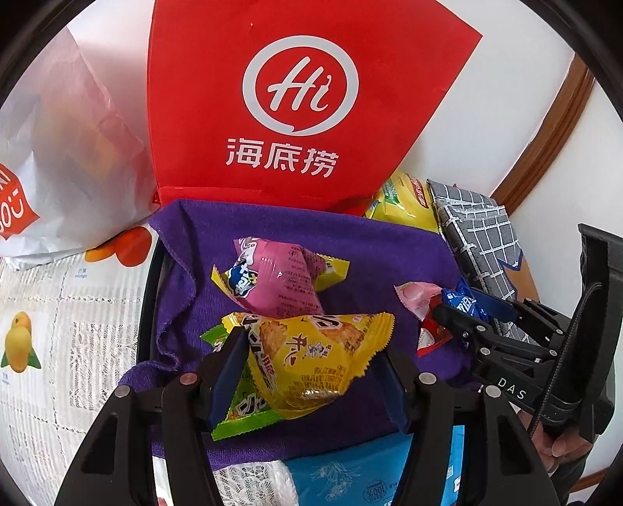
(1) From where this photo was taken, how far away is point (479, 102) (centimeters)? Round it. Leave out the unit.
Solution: 25
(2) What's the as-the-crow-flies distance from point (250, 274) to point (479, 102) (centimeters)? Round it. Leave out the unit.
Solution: 45
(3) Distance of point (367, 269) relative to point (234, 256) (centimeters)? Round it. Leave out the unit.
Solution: 14
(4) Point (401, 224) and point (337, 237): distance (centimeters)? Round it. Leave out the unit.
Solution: 10
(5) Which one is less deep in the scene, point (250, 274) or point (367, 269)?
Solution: point (250, 274)
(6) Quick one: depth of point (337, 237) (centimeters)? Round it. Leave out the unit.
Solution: 26
